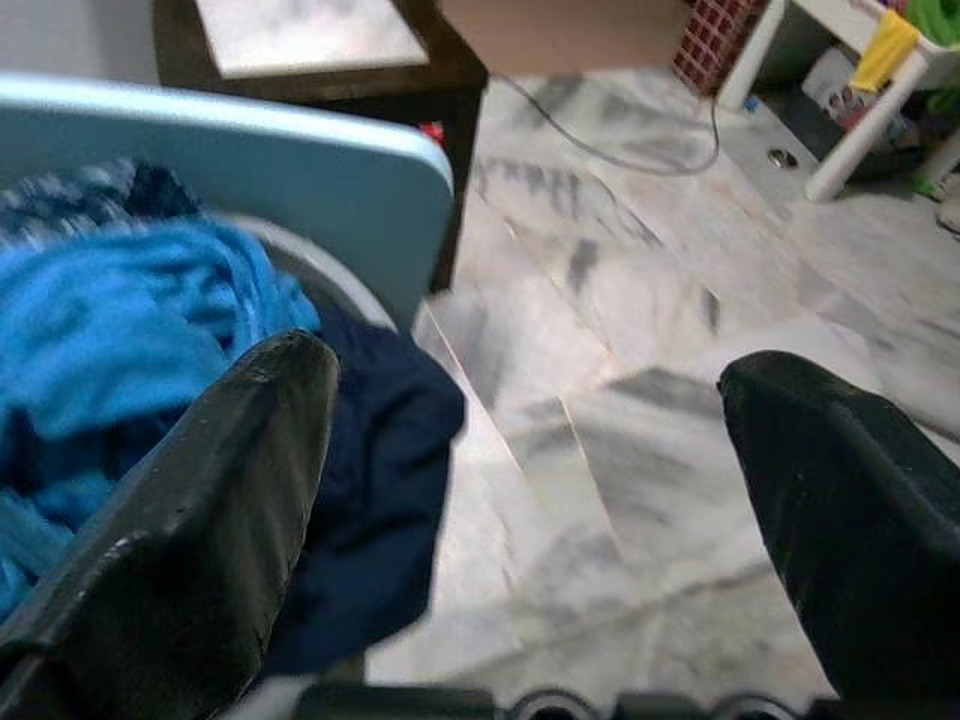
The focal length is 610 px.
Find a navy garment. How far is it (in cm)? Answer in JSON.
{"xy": [365, 570], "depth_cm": 27.6}
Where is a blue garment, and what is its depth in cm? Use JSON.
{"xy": [122, 321], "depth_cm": 25.5}
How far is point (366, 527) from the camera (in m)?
0.286
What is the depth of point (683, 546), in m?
0.940
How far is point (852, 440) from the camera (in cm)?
7.0
